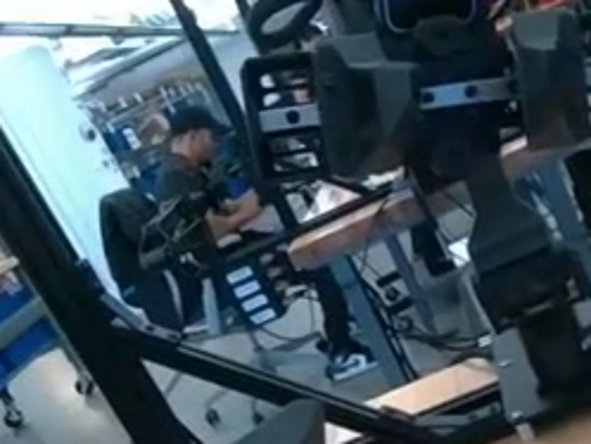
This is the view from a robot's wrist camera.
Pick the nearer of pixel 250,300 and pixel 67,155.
pixel 250,300
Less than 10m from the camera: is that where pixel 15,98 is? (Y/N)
Y
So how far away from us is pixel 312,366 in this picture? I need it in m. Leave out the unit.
3.34
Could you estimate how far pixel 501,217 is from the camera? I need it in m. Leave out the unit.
0.61
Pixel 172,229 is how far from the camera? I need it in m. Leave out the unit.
2.03
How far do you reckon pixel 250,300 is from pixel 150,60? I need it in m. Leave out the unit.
3.57
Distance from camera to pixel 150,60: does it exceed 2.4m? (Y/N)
Y
